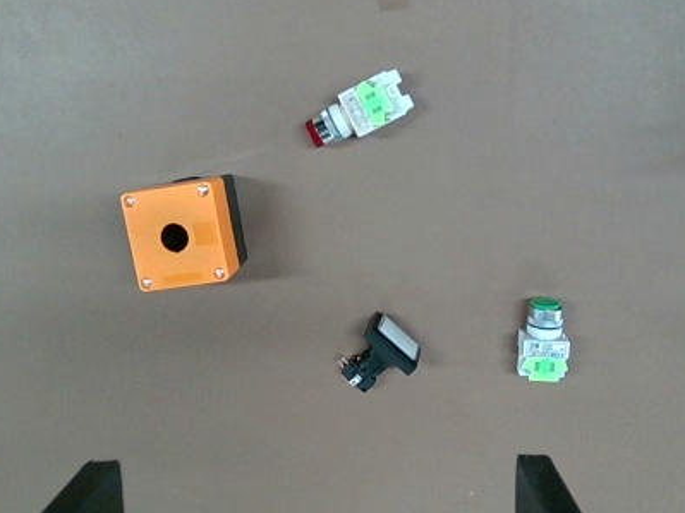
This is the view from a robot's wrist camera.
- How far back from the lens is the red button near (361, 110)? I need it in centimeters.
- about 50.2 cm
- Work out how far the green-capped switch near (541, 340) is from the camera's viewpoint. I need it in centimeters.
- about 53.2 cm
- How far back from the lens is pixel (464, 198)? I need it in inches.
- about 21.2 in
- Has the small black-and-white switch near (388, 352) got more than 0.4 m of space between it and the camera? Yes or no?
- yes
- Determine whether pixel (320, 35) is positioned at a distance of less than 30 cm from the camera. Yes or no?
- no
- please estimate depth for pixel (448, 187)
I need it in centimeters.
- about 53.7 cm
